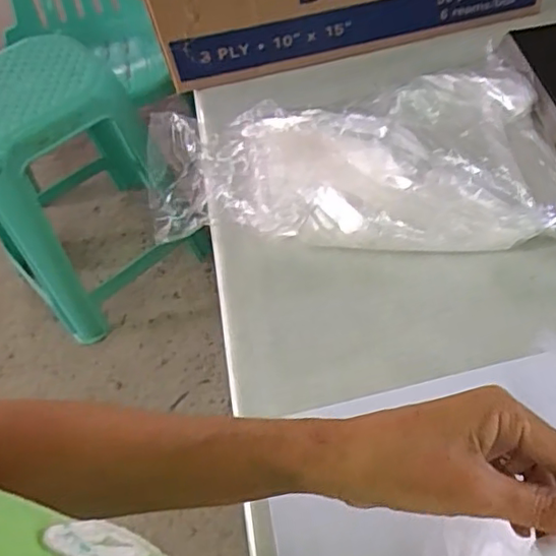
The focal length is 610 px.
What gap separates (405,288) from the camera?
0.61 m

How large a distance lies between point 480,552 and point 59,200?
1.86 meters

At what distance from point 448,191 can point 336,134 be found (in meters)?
0.14

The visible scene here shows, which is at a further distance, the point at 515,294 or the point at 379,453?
the point at 515,294

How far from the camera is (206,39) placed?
0.75 m

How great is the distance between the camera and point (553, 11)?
82.9 centimetres

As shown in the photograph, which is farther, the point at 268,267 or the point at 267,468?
the point at 268,267

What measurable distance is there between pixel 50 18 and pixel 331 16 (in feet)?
5.55

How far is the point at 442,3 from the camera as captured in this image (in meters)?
0.77

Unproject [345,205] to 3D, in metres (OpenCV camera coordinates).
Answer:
(0.071, -0.075, 0.626)

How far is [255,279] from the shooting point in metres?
0.62

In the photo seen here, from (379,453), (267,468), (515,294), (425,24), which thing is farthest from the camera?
(425,24)

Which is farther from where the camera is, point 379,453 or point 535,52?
point 535,52

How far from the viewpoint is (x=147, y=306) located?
1.72 metres

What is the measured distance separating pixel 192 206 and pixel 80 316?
1.01 m

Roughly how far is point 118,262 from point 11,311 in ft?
1.03

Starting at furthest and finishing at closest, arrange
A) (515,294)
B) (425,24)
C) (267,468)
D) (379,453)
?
(425,24) > (515,294) > (267,468) > (379,453)

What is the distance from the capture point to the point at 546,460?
274 mm

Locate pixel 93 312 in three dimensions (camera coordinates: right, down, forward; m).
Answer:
(-0.443, 0.080, 1.569)

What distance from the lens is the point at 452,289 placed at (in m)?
0.60

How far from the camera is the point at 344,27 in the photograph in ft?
2.52

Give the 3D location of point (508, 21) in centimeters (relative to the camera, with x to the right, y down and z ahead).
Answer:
(33.2, -36.9, 82.8)

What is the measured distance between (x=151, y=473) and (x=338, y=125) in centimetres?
42.5
